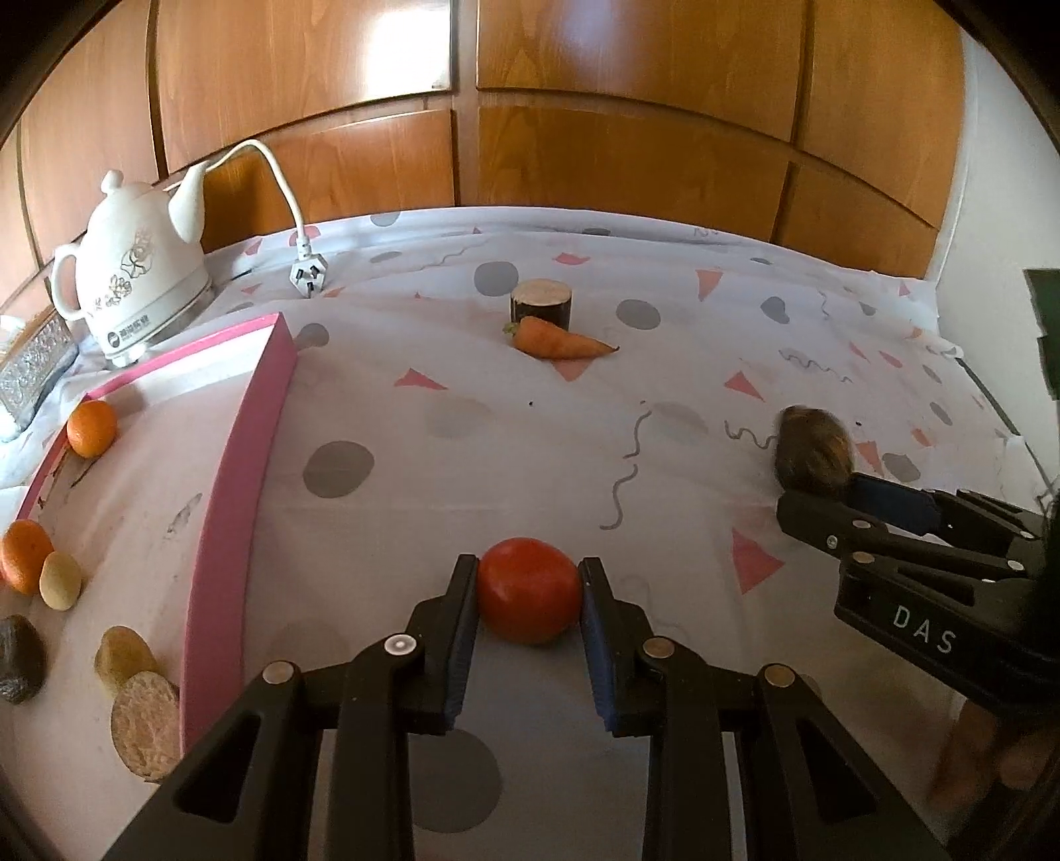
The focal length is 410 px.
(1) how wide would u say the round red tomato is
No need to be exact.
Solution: 28 mm
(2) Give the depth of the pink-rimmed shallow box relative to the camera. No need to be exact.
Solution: Maybe 123 mm.
